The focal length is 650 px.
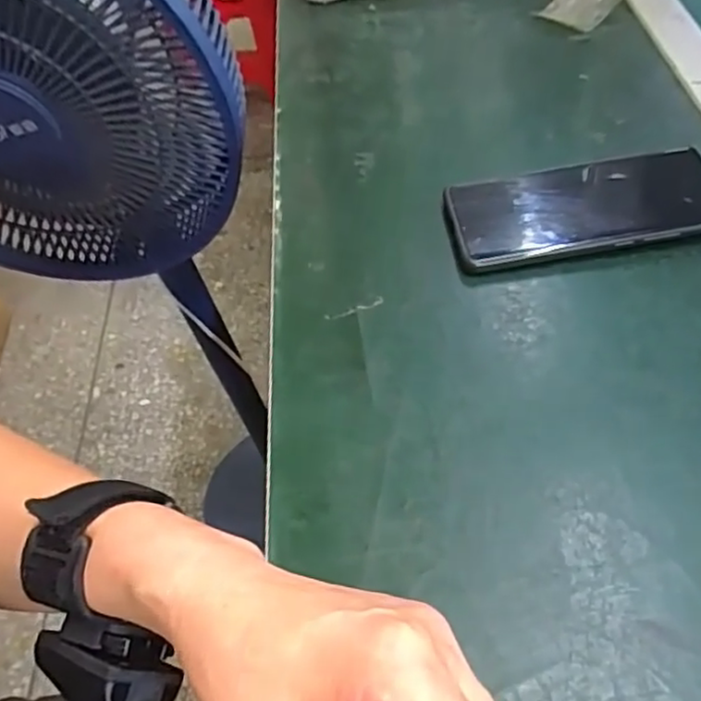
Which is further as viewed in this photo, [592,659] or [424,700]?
[592,659]

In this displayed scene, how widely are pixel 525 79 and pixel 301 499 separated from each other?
0.37m

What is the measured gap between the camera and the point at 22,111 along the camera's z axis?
0.48m

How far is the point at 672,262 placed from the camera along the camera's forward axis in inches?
13.92

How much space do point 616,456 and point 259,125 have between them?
1.67 metres

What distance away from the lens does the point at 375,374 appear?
335mm

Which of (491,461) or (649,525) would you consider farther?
(491,461)

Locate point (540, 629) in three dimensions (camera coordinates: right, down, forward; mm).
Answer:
(74, 110, 237)

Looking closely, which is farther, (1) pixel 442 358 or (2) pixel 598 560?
(1) pixel 442 358

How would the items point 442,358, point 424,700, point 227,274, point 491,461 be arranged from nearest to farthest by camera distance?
1. point 424,700
2. point 491,461
3. point 442,358
4. point 227,274

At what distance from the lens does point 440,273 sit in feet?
1.23

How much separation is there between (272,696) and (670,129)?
0.42 meters

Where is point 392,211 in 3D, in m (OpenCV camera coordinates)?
(0.029, -0.086, 0.421)

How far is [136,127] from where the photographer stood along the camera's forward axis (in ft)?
1.64

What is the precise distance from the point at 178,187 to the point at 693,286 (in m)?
0.39

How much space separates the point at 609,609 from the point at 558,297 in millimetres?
173

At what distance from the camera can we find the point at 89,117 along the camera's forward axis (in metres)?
0.49

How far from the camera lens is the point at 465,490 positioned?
0.28 meters

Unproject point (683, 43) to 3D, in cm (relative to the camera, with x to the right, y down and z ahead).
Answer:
(25.7, -23.5, 49.2)

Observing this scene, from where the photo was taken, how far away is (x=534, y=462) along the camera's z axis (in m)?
0.28

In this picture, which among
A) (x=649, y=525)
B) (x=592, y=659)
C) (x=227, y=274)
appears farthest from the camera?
(x=227, y=274)

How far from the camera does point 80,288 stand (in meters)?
1.52

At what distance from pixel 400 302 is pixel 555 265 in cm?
9.1
